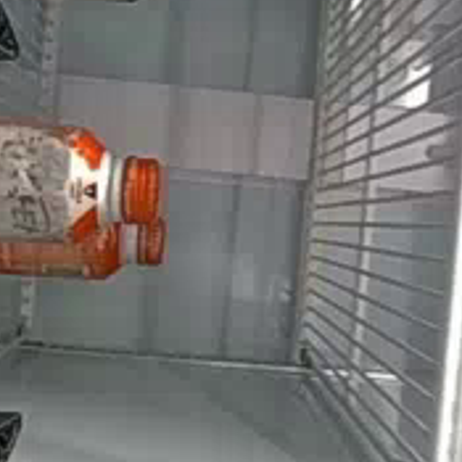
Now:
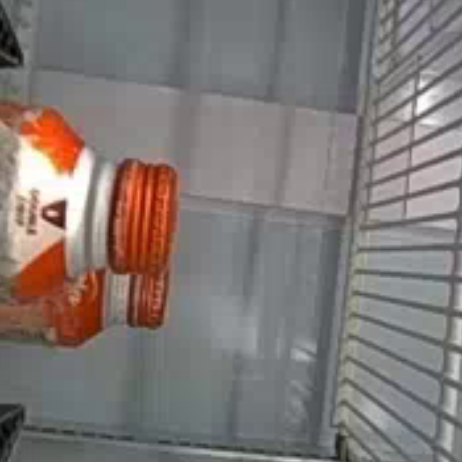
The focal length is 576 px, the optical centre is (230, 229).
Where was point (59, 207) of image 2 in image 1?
[93, 187]
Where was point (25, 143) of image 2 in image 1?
[72, 152]
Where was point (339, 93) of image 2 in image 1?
[298, 82]
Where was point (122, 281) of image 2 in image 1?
[132, 231]
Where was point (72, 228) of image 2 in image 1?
[100, 198]
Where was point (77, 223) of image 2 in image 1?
[103, 195]
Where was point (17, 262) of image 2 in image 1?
[71, 219]
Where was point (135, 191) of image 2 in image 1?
[135, 175]
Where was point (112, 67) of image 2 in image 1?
[119, 69]
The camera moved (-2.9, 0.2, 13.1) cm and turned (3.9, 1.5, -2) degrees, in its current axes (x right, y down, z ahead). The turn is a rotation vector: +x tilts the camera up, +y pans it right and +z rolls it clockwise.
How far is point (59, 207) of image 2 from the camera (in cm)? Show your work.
Match in image 1: (93, 187)
Lens distortion: small
Corrected for the turn = (93, 187) rotated by (-3.9, -1.5, 2) degrees = (78, 221)
Shift in x = 78 - 59 = 19 px
Pixels from centre = 78 - 230 = -152 px
Depth = (focal length · move right - pixels from centre · move ahead) / shift = (576 · (-2.9) - (-152) · 13.1) / 19 = (-1670.4 - (-1991.2)) / 19 = 320.8 / 19 = 16.9 cm
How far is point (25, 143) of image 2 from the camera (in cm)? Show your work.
Match in image 1: (72, 152)
Lens distortion: small
Corrected for the turn = (72, 152) rotated by (-3.9, -1.5, 2) degrees = (59, 185)
Shift in y = 185 - 143 = 42 px
Pixels from centre = 185 - 229 = -44 px
Depth = (focal length · move down - pixels from centre · move ahead) / shift = (576 · 0.2 - (-44) · 13.1) / 42 = (115.2 - (-576.4)) / 42 = 691.6 / 42 = 16.5 cm
